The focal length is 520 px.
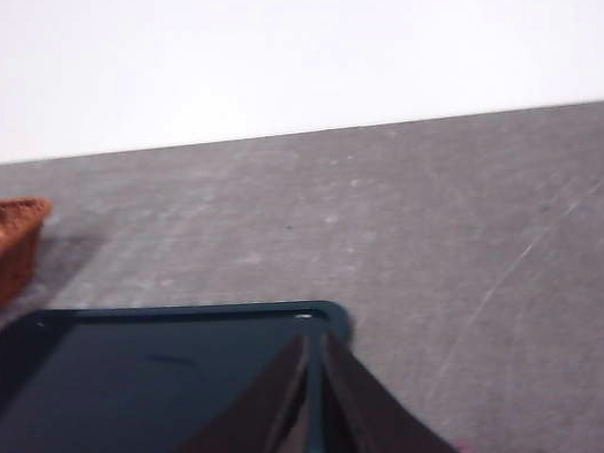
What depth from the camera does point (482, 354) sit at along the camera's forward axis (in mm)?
306

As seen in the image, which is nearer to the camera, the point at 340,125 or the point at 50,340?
the point at 50,340

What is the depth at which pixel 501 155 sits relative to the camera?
555mm

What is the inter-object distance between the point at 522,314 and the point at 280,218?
9.88 inches

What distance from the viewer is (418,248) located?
0.421 metres

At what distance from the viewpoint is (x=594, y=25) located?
608mm

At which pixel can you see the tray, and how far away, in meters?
(130,391), 0.326 meters

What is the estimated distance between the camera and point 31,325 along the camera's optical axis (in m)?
0.412

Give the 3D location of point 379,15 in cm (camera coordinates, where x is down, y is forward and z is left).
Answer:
(-26.0, 63.9, -9.6)

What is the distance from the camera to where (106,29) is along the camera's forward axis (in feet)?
2.308

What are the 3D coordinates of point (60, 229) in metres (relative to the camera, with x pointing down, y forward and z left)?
(0.004, 0.577, 0.264)

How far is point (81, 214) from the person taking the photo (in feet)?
1.998

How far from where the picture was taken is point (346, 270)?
0.410m

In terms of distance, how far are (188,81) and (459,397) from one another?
1.905 feet

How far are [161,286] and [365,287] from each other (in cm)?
17.1

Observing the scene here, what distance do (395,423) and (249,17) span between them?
0.662 m

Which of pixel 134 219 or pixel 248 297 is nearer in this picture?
pixel 248 297

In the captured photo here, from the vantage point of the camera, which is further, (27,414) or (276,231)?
(276,231)
